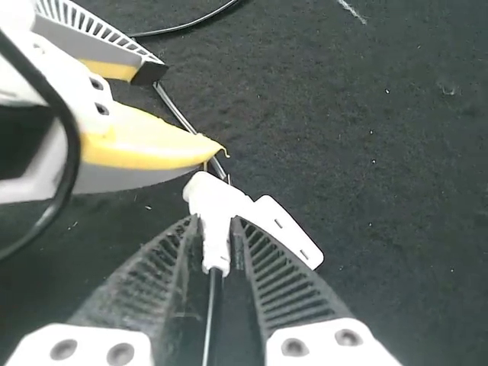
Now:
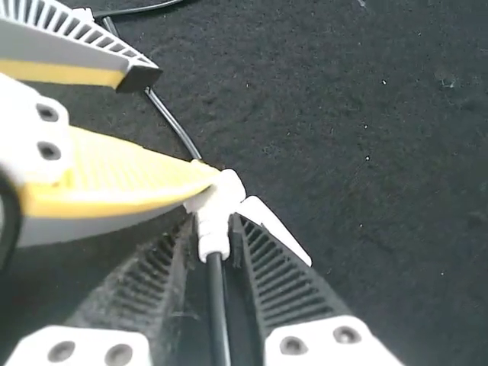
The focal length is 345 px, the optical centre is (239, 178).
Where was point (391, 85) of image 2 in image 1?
[394, 94]
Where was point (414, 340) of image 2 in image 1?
[427, 334]
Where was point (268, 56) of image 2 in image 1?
[277, 70]
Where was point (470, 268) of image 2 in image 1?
[479, 265]
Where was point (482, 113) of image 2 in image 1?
[483, 119]
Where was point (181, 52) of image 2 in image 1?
[198, 68]
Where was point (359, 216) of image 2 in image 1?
[368, 216]
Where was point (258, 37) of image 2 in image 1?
[267, 53]
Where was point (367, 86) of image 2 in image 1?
[372, 95]
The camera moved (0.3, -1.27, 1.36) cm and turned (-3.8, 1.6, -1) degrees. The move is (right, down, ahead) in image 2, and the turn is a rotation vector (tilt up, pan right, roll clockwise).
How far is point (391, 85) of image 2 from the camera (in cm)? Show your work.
In image 1: (394, 94)
Lens distortion: small
Without the rotation = (394, 94) rotated by (3.8, -1.6, 1) degrees = (387, 73)
Disparity in y = 73 - 85 = -12 px
Pixels from centre = 73 - 178 = -105 px
Depth = (focal length * move down - pixels from centre * move ahead) / disparity = (345 * (-1.27) - (-105) * 1.36) / (-12) = (-438.15 - (-142.8)) / (-12) = -295.35 / (-12) = 24.6 cm
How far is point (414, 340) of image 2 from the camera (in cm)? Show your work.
In image 1: (427, 334)
Lens distortion: small
Without the rotation = (427, 334) rotated by (3.8, -1.6, 1) degrees = (407, 308)
Disparity in y = 308 - 340 = -32 px
Pixels from centre = 308 - 178 = 130 px
Depth = (focal length * move down - pixels from centre * move ahead) / disparity = (345 * (-1.27) - 130 * 1.36) / (-32) = (-438.15 - 176.8) / (-32) = -614.95 / (-32) = 19.2 cm
